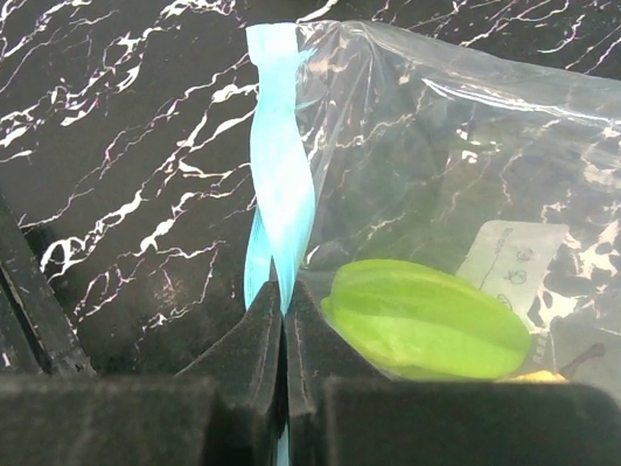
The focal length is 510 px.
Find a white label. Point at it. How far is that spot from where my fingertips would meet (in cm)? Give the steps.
Where the fingertips would meet: at (283, 292), depth ~ 14.9 cm
White label: at (514, 248), depth ~ 29.6 cm
Ahead = object depth - fingertip depth = 29.6 - 14.9 = 14.7 cm
Right of the fingertips ~ 13.3 cm
Down from the fingertips ~ -0.7 cm
Total distance = sqrt(ahead**2 + right**2 + down**2) = sqrt(14.7**2 + 13.3**2 + (-0.7)**2) = 19.8 cm
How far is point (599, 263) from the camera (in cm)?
28.0
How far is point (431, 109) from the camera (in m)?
0.326
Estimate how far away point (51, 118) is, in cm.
41.4
